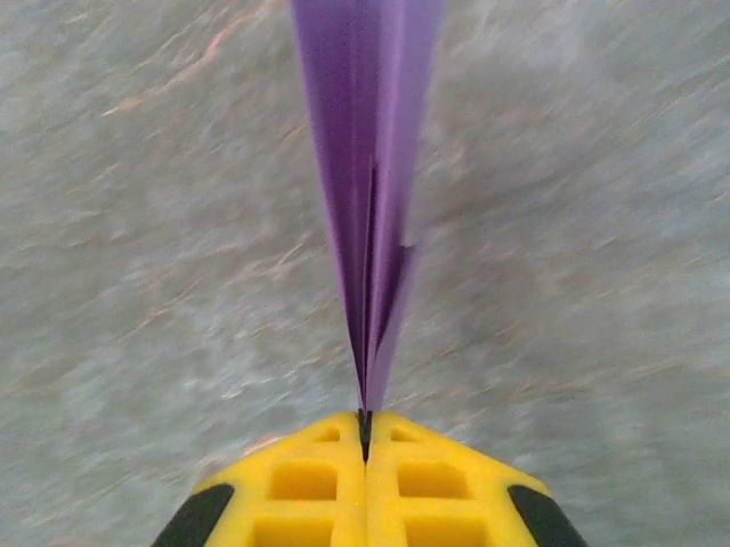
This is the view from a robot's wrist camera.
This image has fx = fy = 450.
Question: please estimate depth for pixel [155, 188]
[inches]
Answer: 11.3 inches

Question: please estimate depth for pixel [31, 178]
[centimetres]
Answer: 34.2 centimetres

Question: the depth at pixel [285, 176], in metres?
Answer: 0.251 metres

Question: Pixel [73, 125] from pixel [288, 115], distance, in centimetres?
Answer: 19.6 centimetres

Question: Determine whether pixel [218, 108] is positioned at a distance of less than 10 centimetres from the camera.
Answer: no

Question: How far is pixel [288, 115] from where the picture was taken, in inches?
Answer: 10.3 inches

